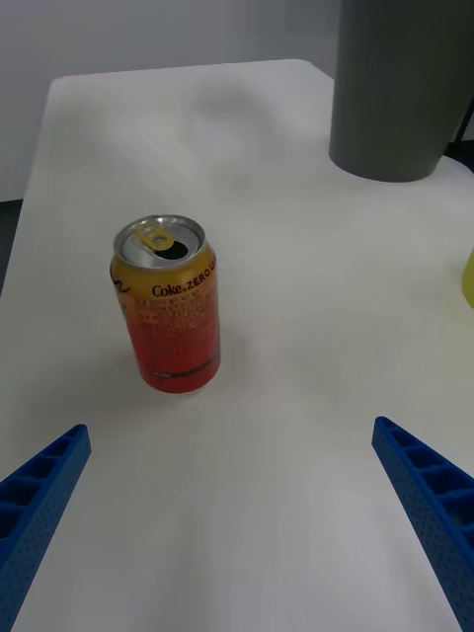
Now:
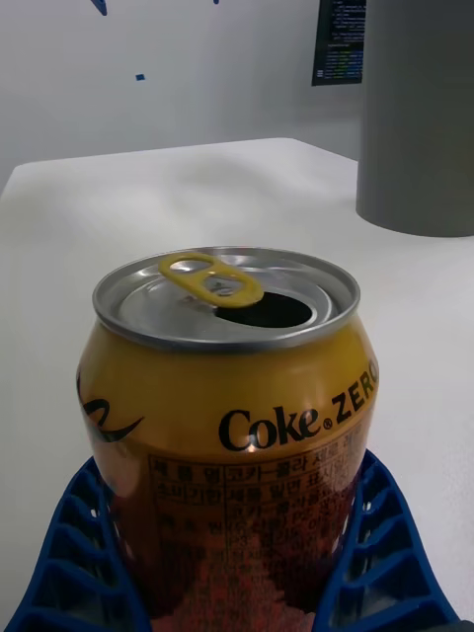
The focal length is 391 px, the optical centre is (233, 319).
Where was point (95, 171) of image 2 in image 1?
[119, 91]
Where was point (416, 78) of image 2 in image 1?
[368, 50]
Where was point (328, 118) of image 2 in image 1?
hidden
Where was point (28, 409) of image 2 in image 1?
[78, 277]
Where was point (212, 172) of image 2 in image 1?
[222, 99]
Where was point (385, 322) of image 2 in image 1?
[308, 243]
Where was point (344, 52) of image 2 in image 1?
out of view
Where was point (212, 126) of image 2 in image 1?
[239, 31]
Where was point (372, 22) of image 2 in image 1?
out of view
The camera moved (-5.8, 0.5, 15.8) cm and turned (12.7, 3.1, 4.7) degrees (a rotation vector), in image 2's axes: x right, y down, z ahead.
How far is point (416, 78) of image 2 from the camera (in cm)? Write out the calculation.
In image 1: (368, 50)
Lens distortion: too large to triangulate
Estimated depth: about 35.2 cm
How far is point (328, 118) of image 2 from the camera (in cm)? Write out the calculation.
In image 1: hidden, so can't triangulate
Estimated depth: about 160.6 cm
